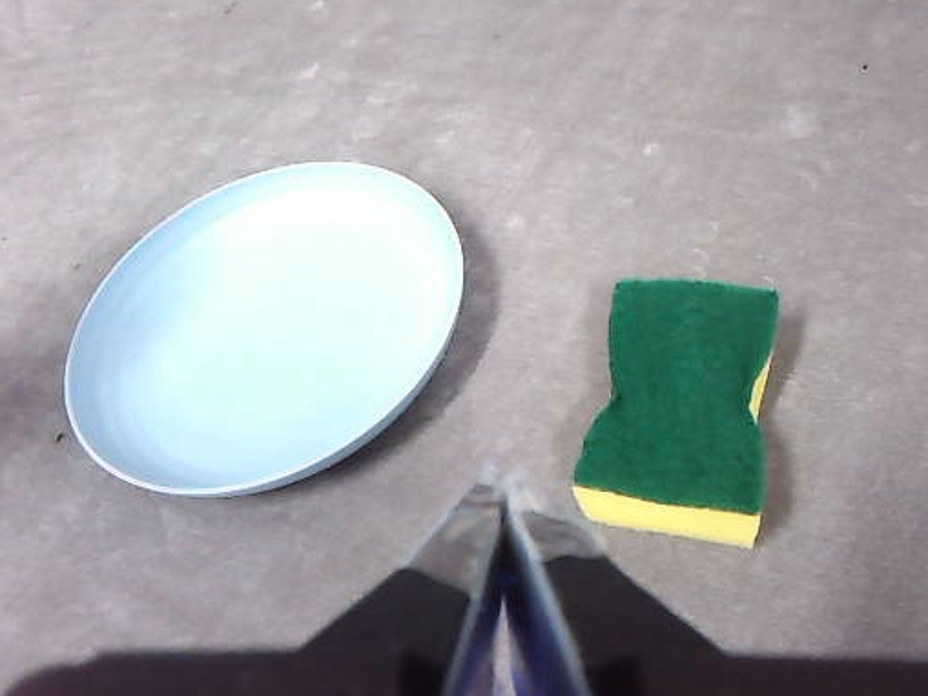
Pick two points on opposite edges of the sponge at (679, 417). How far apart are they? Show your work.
Physical size ≈ 9.9 cm
Edge pixels: (661, 530), (702, 282)
Size in pixels = √((702 - 661)² + (530 - 282)²) = 251 px
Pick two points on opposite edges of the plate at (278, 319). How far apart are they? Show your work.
Physical size ≈ 19.8 cm
Edge pixels: (81, 442), (449, 221)
Size in pixels = √((449 - 81)² + (442 - 221)²) = 429 px
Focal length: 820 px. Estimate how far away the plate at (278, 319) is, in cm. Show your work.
Depth = focal length · physical size / size in pixels = 820 · 19.8 / 429 = 37.8 cm
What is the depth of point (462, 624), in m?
0.085
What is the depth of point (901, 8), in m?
0.469
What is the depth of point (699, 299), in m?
0.325
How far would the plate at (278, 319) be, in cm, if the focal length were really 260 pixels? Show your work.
Depth = focal length · physical size / size in pixels = 260 · 19.8 / 429 = 12.0 cm
